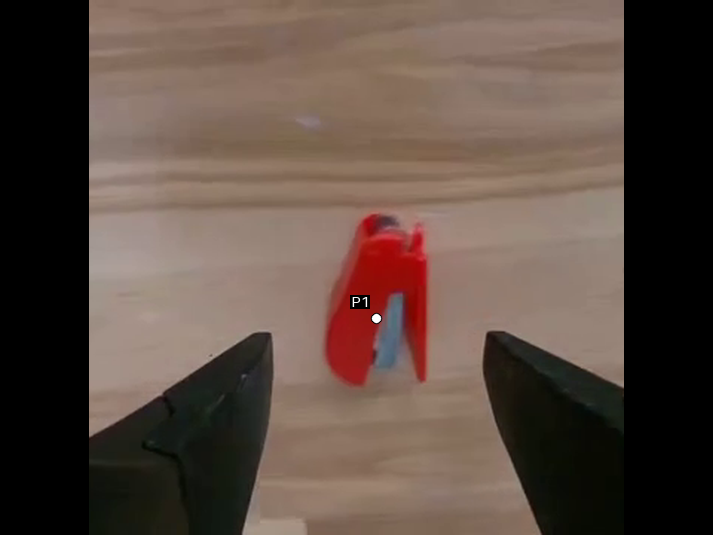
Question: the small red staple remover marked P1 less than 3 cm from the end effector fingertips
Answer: Yes.

